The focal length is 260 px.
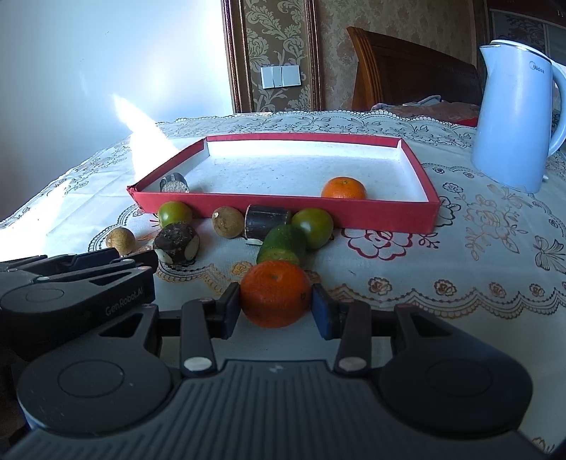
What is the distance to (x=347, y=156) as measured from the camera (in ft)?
1.198

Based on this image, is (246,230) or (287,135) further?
(287,135)

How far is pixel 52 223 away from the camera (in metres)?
0.291

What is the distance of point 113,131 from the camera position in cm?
79.4

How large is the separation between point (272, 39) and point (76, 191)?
2.846 ft

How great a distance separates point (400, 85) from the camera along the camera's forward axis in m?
1.144

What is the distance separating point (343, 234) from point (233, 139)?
258 millimetres

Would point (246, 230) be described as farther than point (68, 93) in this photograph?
No

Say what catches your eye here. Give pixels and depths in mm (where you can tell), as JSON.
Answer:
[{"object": "kettle", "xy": [513, 117]}, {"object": "red tray", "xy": [377, 214], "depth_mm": 211}, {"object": "tablecloth", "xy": [460, 226], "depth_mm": 213}]

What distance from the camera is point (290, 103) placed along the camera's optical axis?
1.004 meters

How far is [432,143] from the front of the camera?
1.412 ft

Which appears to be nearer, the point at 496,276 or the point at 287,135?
the point at 496,276

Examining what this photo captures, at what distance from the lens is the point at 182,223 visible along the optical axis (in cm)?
22.1

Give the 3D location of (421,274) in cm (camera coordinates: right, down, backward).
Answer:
(11.2, 3.8, -17.6)

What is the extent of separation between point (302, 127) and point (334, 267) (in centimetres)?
41.7

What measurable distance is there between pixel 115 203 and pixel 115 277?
0.256 m

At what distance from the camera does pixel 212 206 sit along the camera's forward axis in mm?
244

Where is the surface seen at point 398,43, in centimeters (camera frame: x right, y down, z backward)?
(69.9, -101.5, -110.5)
